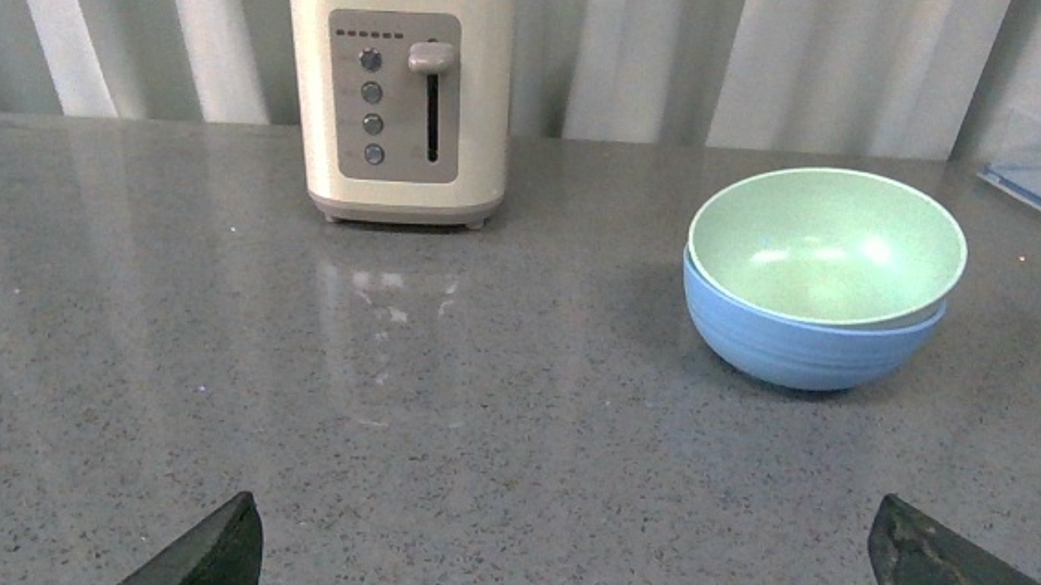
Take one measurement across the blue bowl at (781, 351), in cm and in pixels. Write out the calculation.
Real size ≈ 10.8 cm
Opposite edges: (690, 311), (911, 354)
Size in the image = √((911 - 690)² + (354 - 311)²) = 225 px
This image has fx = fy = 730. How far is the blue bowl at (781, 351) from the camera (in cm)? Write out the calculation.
Distance from the camera = focal length × real size / size in the image = 730 × 10.8 / 225 = 35.0 cm
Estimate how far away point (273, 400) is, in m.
0.370
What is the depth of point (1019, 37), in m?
0.723
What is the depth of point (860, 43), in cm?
72.2
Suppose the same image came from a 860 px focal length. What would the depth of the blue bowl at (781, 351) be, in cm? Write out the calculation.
Distance from the camera = focal length × real size / size in the image = 860 × 10.8 / 225 = 41.3 cm
